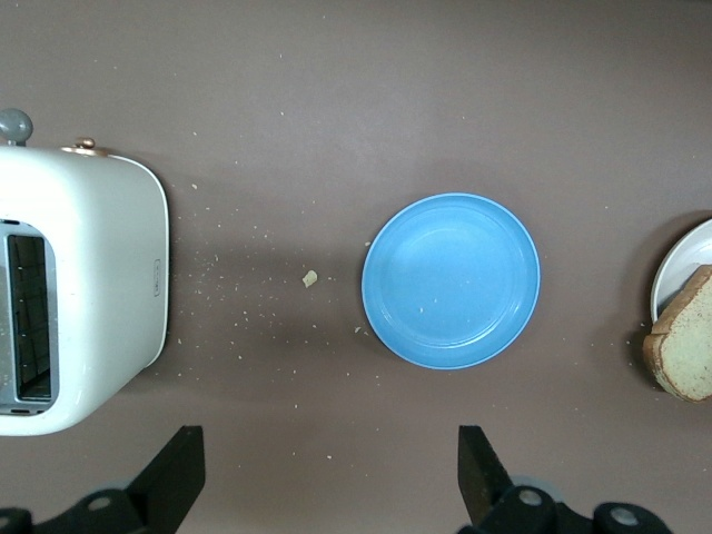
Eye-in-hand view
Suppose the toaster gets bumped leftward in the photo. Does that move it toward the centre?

no

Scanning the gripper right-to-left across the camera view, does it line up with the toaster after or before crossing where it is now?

after

